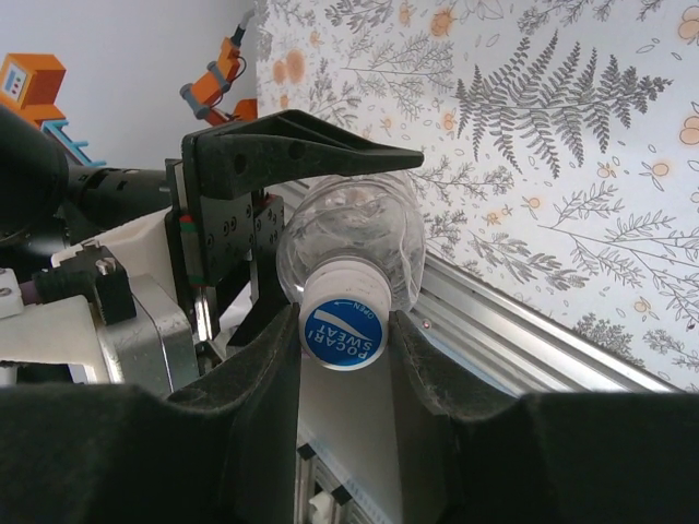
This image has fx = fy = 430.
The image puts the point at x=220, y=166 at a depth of 15 cm.
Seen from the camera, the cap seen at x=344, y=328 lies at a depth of 14 cm.
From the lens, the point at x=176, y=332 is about 13 cm away.
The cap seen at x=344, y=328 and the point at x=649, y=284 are 26 cm apart.
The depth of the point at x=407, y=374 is 9 cm.
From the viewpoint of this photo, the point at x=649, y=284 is 29 cm away.
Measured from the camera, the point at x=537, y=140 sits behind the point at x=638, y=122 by 5 cm.
